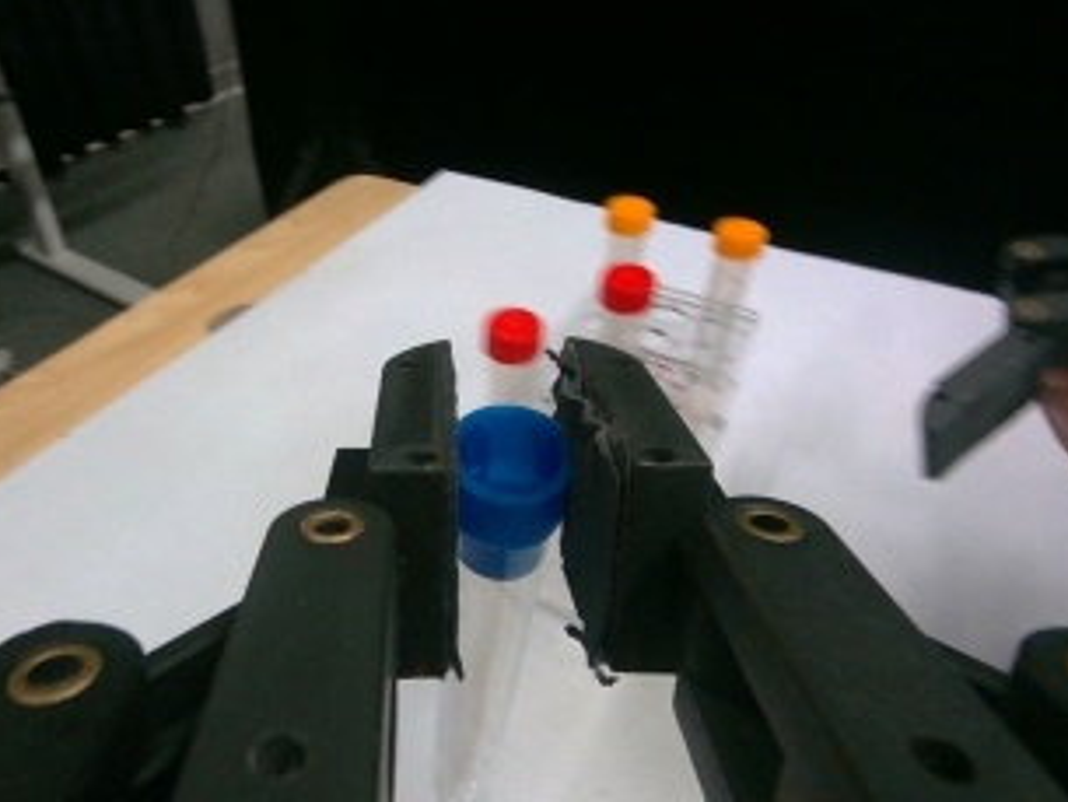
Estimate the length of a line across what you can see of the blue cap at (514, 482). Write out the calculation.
True span ≈ 2.1 cm
Edges: (514, 408), (514, 576)
Span in pixels = 576 − 408 = 168 px
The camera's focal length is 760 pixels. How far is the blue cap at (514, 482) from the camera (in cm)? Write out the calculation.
Distance = focal length × true span ÷ span in pixels = 760 × 2.1 ÷ 168 = 9.5 cm
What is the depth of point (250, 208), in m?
2.04
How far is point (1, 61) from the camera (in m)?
1.98
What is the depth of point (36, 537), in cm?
35.7
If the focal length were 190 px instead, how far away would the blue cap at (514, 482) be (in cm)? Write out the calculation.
Distance = focal length × true span ÷ span in pixels = 190 × 2.1 ÷ 168 = 2.4 cm
